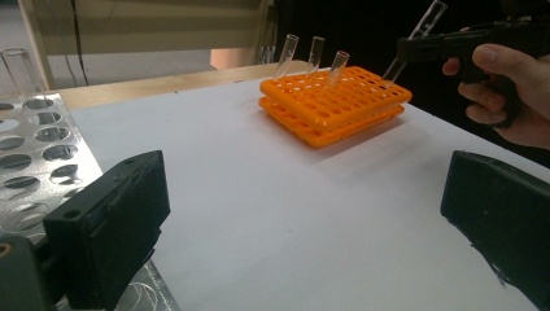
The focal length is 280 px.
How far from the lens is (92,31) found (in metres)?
1.276

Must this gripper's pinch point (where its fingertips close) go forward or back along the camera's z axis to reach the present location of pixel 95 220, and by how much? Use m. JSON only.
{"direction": "back", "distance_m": 0.053}

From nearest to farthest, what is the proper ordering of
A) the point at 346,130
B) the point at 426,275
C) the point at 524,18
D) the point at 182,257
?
the point at 182,257, the point at 426,275, the point at 524,18, the point at 346,130

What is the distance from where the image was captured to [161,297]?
4.74 inches

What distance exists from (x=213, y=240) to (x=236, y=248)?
0.80 inches

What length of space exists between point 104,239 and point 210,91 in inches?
16.24

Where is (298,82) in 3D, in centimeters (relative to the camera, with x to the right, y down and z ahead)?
(3.7, -11.1, 42.8)

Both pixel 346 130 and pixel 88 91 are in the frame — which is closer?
pixel 346 130

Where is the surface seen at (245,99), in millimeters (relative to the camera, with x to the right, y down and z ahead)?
(-46, -90, 449)

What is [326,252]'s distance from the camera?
0.797ft

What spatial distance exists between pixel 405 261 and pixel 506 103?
0.671ft

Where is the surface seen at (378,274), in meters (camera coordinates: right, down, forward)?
(0.087, 0.100, 0.235)

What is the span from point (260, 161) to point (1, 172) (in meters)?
0.219

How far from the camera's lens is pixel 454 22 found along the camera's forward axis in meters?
0.936

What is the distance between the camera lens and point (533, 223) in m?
0.067

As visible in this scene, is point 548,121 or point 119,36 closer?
point 548,121

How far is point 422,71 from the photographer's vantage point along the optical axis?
106.0 centimetres

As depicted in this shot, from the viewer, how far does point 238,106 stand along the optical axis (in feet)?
1.391

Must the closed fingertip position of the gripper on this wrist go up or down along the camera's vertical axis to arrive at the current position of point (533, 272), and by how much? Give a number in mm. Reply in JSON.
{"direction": "down", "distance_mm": 26}

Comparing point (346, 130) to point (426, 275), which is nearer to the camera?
point (426, 275)

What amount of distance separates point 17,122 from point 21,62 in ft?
0.136

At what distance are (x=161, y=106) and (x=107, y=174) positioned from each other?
0.336 metres

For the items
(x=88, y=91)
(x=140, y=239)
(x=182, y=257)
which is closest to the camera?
(x=140, y=239)

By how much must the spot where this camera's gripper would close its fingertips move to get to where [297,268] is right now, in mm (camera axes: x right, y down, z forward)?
(8, 89, 113)

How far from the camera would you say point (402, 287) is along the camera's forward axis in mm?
229

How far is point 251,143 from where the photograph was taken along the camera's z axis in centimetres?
35.4

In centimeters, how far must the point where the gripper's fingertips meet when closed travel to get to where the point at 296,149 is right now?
25.0
